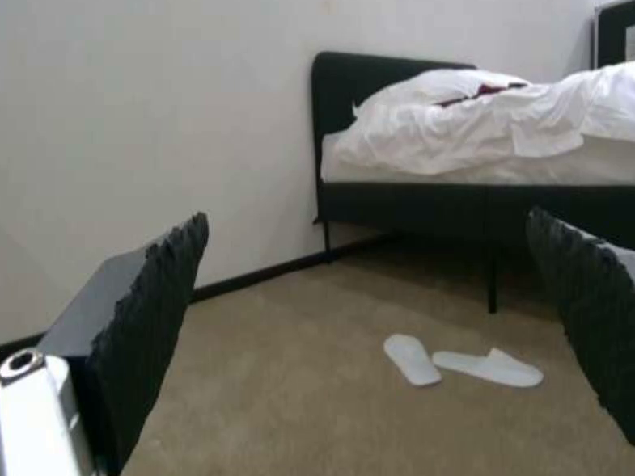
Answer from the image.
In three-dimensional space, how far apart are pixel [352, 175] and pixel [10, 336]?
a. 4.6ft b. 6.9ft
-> a. 4.6ft
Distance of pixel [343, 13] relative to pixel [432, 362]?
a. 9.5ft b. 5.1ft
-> b. 5.1ft
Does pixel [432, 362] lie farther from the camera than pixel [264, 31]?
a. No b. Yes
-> a. No
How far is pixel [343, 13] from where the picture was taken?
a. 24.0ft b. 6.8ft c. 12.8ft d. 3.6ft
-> b. 6.8ft
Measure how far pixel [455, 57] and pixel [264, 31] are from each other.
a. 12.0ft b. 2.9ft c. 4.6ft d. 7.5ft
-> c. 4.6ft
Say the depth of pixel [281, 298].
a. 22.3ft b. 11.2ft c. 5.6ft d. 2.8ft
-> c. 5.6ft
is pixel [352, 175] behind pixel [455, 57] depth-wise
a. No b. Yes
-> a. No
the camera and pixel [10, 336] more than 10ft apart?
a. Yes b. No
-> b. No
